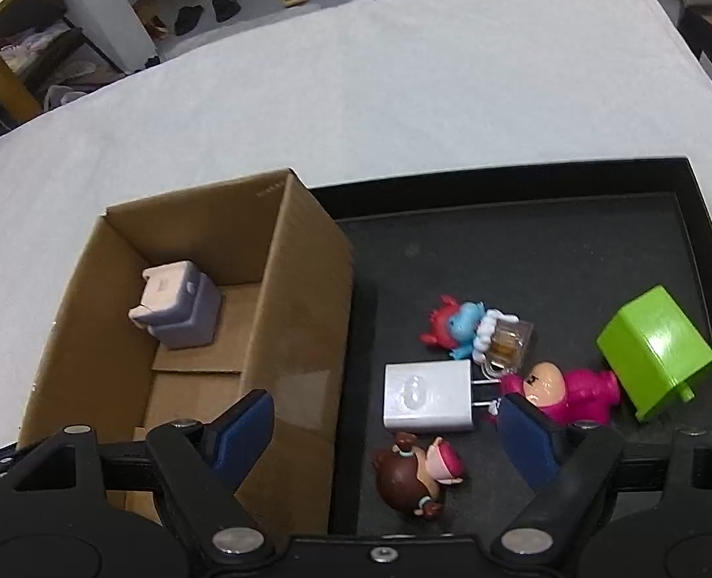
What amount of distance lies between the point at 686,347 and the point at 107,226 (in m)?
0.339

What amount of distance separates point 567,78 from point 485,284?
0.731 feet

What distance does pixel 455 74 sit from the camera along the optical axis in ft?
1.357

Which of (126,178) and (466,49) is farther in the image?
(126,178)

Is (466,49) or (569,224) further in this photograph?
(466,49)

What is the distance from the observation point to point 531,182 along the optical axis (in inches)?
11.44

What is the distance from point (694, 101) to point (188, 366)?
440mm

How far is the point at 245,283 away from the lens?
1.076 feet

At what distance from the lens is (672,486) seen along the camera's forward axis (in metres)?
0.061

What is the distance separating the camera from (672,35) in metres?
0.362

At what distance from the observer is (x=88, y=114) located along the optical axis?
0.657 meters

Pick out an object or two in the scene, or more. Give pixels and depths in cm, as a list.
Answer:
- brown-haired doll (417, 478): 21.9 cm
- shallow black tray (706, 256): 22.9 cm
- open cardboard box (303, 319): 23.1 cm
- green bin (657, 351): 19.0 cm
- small amber cube (512, 341): 24.4 cm
- white plug adapter (427, 394): 24.3 cm

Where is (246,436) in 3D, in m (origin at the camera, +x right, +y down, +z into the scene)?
(-0.026, 0.034, 0.109)

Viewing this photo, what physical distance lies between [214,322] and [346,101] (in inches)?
9.78

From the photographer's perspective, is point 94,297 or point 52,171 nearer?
point 94,297

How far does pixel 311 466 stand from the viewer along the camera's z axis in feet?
0.717

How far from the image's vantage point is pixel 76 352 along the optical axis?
26.4 cm

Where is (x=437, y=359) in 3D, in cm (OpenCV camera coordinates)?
(4.6, 4.0, 27.2)
